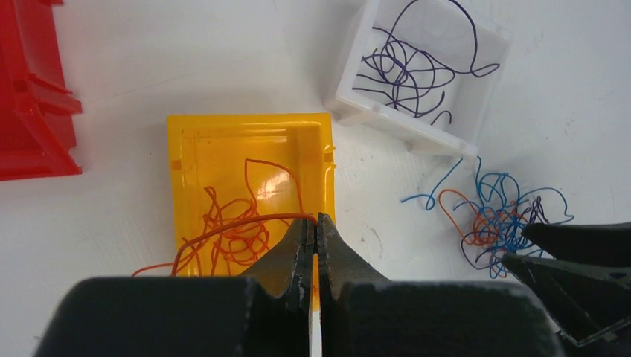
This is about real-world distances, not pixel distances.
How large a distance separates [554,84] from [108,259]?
1.772 feet

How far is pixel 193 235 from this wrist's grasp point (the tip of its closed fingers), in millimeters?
129

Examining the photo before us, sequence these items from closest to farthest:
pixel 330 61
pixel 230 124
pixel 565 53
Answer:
pixel 230 124 < pixel 330 61 < pixel 565 53

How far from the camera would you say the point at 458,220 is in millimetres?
380

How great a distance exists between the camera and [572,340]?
25.2 centimetres

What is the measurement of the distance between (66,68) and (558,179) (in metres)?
0.553

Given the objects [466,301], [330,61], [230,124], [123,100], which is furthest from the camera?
[330,61]

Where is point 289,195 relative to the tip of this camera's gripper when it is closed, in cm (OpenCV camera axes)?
(-2.9, -0.5, 17.2)

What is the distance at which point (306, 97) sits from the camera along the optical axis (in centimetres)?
32.3

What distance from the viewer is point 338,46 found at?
33.0 centimetres

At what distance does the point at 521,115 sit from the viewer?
0.397 metres

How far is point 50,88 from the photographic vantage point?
22.1 centimetres

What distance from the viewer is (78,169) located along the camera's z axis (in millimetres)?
247

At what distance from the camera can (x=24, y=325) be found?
268 mm

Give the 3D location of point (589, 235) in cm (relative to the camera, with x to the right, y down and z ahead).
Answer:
(25.6, 5.1, 30.2)

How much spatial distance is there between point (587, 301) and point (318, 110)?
0.900 feet

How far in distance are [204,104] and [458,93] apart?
275 mm

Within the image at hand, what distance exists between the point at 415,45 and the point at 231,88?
200 millimetres

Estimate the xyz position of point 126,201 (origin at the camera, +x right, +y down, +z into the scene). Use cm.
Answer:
(-17.1, 1.8, 28.4)

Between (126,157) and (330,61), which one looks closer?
(126,157)

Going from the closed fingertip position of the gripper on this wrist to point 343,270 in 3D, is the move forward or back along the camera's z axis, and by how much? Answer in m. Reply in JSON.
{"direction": "back", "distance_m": 0.067}

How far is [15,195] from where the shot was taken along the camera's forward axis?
0.262 meters

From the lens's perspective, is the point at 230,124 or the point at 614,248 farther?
the point at 614,248

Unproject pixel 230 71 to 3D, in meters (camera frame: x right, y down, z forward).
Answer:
(-0.084, -0.104, 0.303)

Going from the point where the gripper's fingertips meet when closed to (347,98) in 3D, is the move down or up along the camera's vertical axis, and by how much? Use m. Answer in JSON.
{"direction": "up", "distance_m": 0.084}
